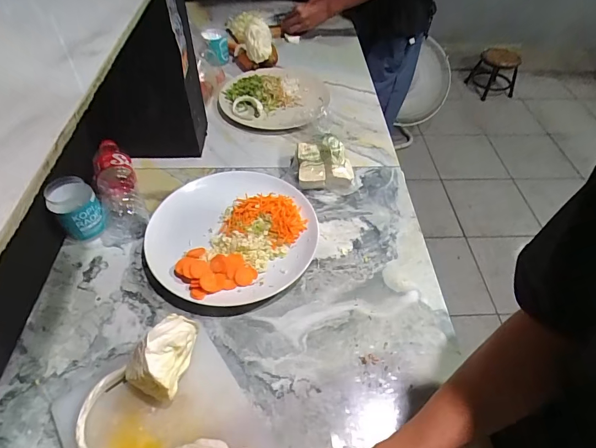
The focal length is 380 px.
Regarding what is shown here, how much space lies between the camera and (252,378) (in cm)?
48.0

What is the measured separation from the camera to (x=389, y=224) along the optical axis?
2.116ft

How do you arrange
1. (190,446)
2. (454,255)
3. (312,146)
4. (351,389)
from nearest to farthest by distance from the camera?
(190,446) < (351,389) < (312,146) < (454,255)

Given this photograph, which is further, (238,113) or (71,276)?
(238,113)

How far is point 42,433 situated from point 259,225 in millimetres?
379

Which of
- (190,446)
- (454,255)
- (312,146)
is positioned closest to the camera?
(190,446)

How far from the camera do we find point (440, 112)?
1920 millimetres

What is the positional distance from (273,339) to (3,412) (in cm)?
32.7

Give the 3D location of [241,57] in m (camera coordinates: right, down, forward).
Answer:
(-0.138, -0.407, 0.923)

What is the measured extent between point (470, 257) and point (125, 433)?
1.47m

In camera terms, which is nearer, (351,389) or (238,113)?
(351,389)

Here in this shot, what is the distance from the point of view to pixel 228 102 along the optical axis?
2.716 feet

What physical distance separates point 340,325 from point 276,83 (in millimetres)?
589

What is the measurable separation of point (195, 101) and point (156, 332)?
18.39 inches

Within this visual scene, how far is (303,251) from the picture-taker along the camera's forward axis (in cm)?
59.4

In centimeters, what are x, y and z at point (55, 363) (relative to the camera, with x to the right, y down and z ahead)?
(-30.9, 17.8, 48.1)

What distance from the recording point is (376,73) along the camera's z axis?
105.7 cm

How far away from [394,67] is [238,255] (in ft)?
2.67

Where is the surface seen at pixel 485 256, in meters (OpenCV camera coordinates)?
(0.788, 0.138, 1.584)

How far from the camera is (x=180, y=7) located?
0.58m

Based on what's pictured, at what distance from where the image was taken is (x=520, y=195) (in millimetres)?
1874

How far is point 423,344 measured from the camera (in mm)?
516

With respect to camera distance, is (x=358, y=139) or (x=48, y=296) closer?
(x=48, y=296)
